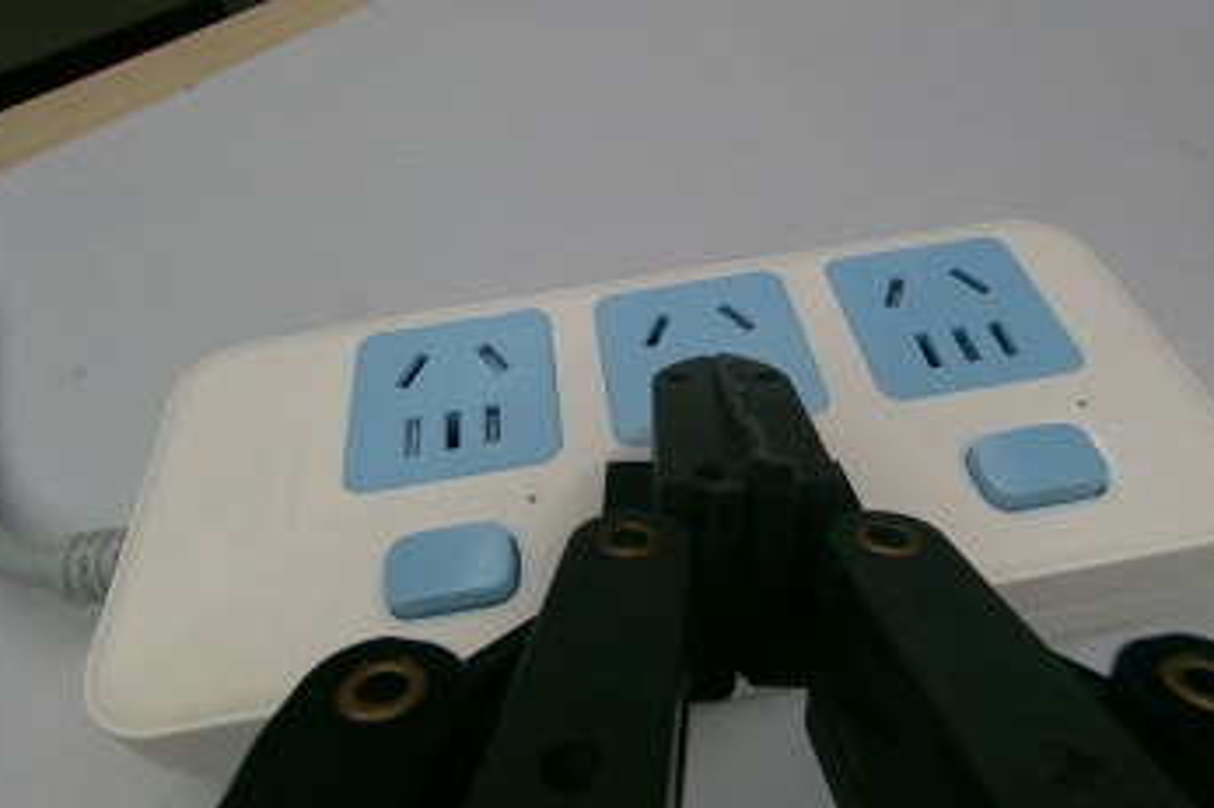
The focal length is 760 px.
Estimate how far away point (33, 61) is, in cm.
130.8
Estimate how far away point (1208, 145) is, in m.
0.199
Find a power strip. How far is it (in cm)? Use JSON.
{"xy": [376, 480], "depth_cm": 11.7}
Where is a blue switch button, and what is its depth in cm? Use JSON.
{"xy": [1040, 466], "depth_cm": 10.8}
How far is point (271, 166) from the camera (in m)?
0.225
